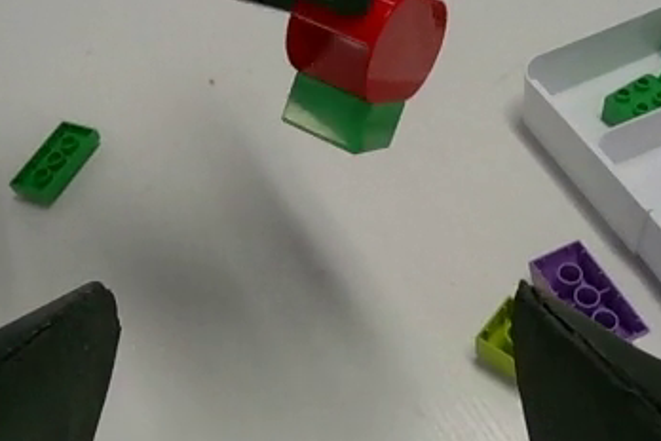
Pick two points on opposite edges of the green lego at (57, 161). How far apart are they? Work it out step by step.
Real size: about 6.7 cm
Opposite edges: (27, 198), (86, 128)
Size in pixels = sqrt((86 - 27)^2 + (198 - 128)^2) = 92 px
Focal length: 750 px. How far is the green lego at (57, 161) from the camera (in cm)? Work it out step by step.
Distance from the camera = focal length * real size / size in pixels = 750 * 6.7 / 92 = 54.6 cm
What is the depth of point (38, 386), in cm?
11.3
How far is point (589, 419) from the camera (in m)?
0.10
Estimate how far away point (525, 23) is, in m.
0.56
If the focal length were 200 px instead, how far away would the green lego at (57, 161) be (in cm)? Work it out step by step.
Distance from the camera = focal length * real size / size in pixels = 200 * 6.7 / 92 = 14.6 cm
